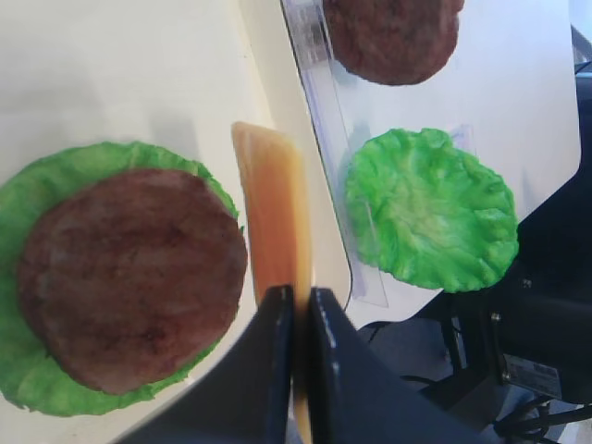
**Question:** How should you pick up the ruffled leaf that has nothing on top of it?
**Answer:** Grip it lightly near an edge and lift it slowly so it doesn't crumple or tear.

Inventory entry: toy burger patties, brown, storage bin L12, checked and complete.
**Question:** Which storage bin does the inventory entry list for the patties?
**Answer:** Bin L12

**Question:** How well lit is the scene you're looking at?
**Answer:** Brightly lit overall

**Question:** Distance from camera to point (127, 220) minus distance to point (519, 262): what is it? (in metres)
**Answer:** Approx. -0.343 metres

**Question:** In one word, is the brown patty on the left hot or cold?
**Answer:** Unknown

